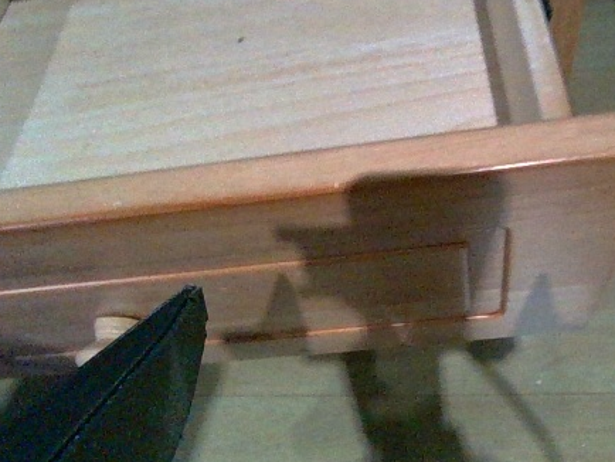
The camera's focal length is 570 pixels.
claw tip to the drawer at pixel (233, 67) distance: 26.9 centimeters
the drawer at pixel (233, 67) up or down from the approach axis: down
